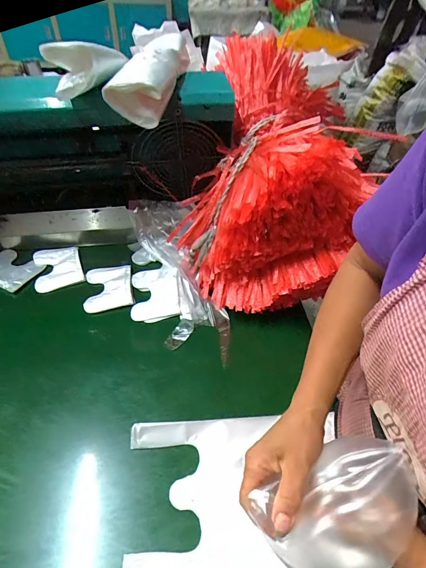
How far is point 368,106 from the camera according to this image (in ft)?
5.542

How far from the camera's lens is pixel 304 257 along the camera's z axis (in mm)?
556

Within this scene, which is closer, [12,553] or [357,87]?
[12,553]

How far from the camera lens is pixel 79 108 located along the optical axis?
1.772 feet

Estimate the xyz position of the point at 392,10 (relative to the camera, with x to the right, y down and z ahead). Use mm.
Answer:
(811, -1240, 1491)

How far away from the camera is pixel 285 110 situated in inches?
25.67

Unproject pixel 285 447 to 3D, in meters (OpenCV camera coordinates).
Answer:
(0.069, 0.157, 0.317)

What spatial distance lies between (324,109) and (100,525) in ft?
3.029

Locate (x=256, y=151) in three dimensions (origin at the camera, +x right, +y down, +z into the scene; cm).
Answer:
(7.8, -23.6, 58.9)

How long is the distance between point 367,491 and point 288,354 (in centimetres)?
31.9

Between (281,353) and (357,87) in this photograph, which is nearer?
(281,353)

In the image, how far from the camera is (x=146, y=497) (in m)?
0.458

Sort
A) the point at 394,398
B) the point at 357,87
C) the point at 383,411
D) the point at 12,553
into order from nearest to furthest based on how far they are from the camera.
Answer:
the point at 394,398
the point at 383,411
the point at 12,553
the point at 357,87

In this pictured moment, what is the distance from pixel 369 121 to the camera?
5.585 feet

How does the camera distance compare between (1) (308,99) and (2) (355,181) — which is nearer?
(2) (355,181)

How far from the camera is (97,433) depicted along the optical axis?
51.0cm

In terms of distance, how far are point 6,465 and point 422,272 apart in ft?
1.891

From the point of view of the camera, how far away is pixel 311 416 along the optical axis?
1.080 ft

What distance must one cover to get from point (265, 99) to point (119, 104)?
324mm

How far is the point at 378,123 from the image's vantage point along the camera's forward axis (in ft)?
5.541

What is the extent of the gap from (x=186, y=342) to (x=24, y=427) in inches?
11.38

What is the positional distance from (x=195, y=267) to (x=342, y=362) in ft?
1.247

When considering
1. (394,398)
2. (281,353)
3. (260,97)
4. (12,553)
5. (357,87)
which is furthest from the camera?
(357,87)
